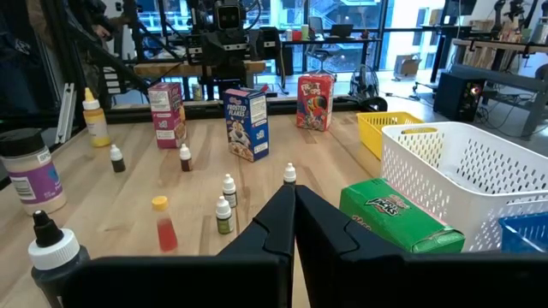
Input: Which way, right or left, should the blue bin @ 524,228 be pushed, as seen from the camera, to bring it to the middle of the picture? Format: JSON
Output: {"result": "left"}
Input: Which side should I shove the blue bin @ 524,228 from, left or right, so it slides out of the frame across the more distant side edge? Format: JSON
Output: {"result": "right"}
